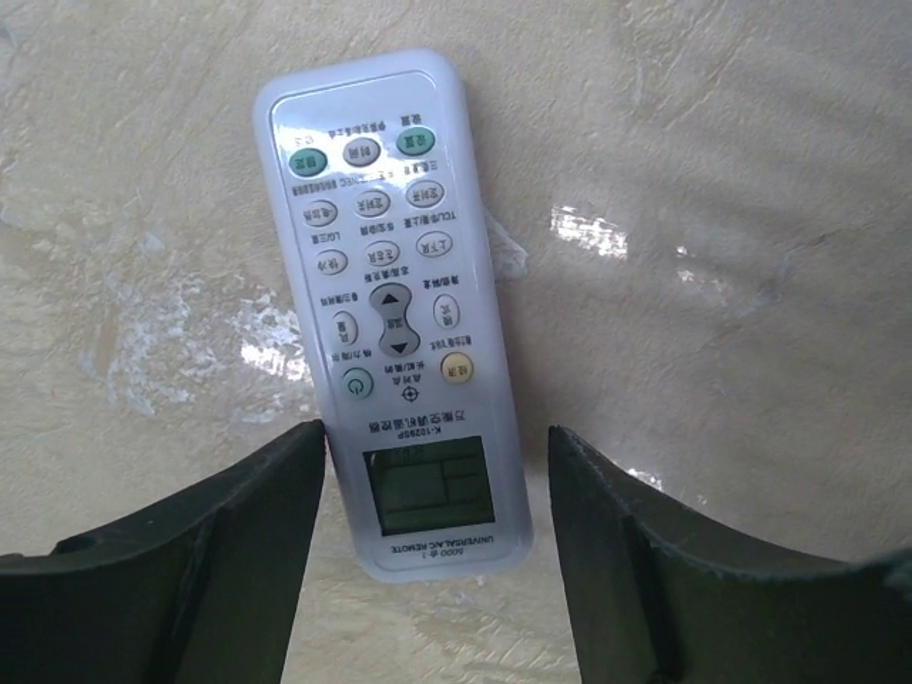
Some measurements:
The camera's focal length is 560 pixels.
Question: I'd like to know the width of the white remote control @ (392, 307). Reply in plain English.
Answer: About 47 millimeters.

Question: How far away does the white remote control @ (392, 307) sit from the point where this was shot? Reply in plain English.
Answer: Maybe 132 millimeters.

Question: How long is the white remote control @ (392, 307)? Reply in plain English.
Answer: I'd guess 128 millimeters.

